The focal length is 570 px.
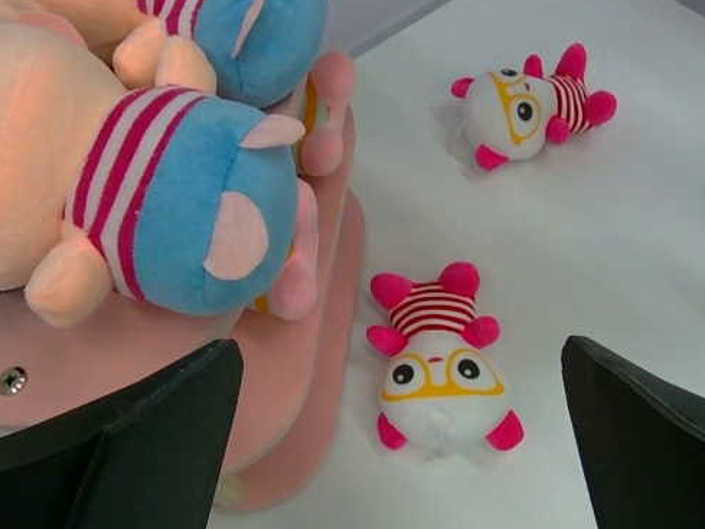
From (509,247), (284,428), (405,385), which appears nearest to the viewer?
(284,428)

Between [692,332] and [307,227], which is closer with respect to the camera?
[307,227]

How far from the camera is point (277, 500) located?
0.53 m

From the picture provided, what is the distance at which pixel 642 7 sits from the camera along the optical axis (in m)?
0.85

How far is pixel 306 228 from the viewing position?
1.297ft

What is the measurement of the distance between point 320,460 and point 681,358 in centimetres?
39.4

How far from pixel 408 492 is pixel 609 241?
0.37 metres

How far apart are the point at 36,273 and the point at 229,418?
102 millimetres

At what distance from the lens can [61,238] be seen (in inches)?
8.54

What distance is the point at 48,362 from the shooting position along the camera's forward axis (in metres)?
0.25

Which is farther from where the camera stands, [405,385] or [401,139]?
[401,139]

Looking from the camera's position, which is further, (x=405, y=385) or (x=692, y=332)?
(x=692, y=332)

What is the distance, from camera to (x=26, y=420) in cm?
23.8

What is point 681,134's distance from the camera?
2.355ft

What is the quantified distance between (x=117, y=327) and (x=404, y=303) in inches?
14.33

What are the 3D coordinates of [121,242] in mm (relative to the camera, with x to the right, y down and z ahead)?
(-82, -8, 207)

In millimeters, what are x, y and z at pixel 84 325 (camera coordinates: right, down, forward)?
(-118, 27, 256)

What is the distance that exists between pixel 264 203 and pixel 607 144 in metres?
0.64

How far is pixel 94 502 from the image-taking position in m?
0.08

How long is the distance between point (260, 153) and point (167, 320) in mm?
88

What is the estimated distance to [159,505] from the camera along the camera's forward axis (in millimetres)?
103

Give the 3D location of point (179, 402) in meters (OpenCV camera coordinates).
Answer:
(-0.034, 0.027, 0.113)

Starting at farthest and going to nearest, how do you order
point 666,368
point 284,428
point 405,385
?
point 666,368 → point 405,385 → point 284,428
